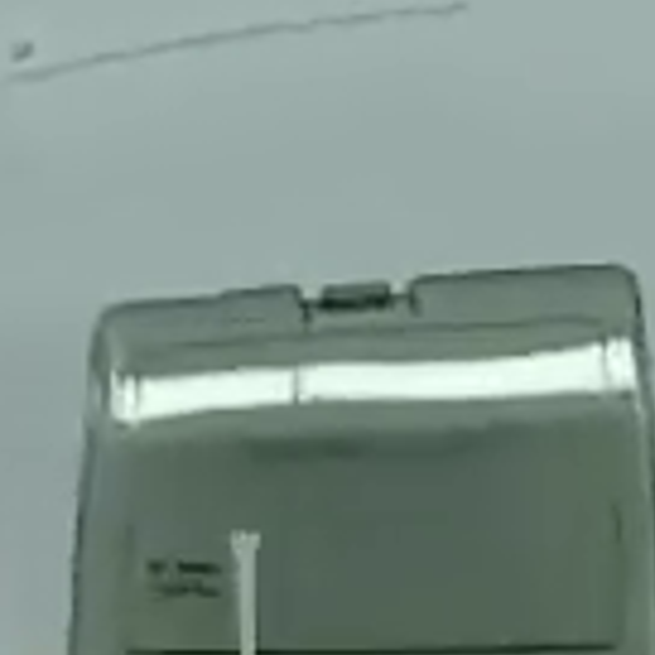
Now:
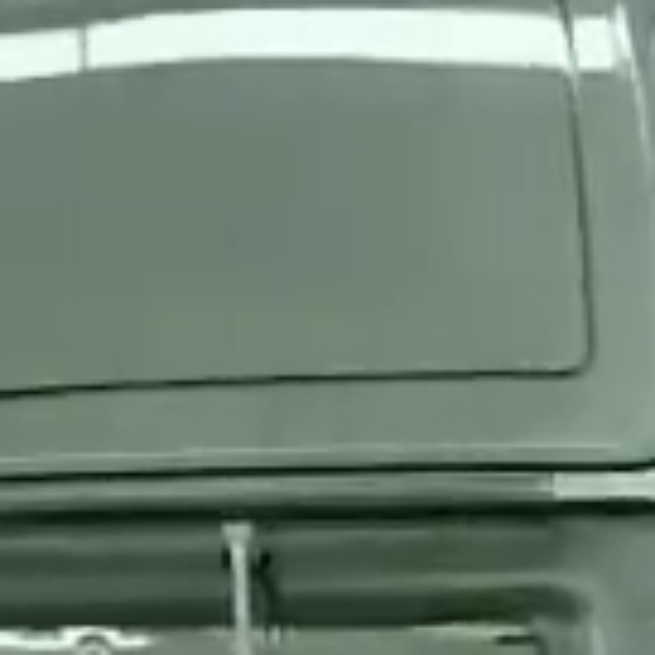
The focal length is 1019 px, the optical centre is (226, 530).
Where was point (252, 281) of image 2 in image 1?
[463, 603]
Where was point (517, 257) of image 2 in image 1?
[585, 591]
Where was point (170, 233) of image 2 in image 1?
[426, 579]
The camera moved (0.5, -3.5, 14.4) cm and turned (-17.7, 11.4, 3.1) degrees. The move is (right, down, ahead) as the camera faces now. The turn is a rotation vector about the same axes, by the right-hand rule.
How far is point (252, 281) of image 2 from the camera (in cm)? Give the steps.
In image 1: (463, 603)
Lens distortion: small
Corrected for the turn = (463, 603) rotated by (17.7, -11.4, -3.1) degrees = (253, 277)
Disparity in y = 277 - 281 = -4 px, too small to triangulate
Depth by eye ≈ 12.3 cm
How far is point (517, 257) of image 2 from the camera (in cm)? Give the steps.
In image 1: (585, 591)
Lens distortion: too large to triangulate
Depth by eye ≈ 11.8 cm
